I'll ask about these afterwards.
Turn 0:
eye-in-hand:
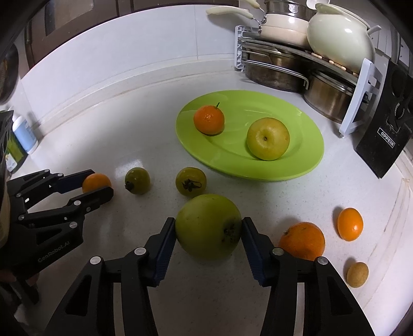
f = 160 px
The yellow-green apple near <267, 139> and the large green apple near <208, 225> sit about 0.11 m from each other.
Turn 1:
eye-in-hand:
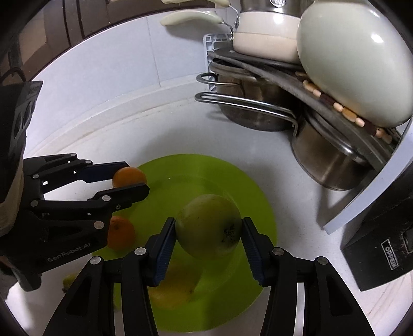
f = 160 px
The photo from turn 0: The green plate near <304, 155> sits 0.17 m from the camera.
